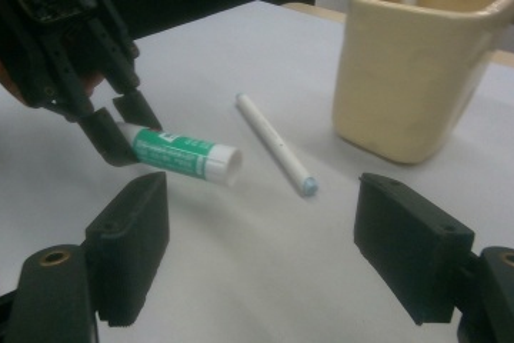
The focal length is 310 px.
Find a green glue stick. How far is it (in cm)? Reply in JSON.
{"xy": [199, 159], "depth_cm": 18.9}
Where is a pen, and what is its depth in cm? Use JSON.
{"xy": [301, 179], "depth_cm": 22.5}
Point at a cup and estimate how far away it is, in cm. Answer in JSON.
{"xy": [420, 46], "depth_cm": 18.1}
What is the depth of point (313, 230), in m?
0.204
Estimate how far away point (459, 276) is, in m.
0.067
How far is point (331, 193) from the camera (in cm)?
22.6
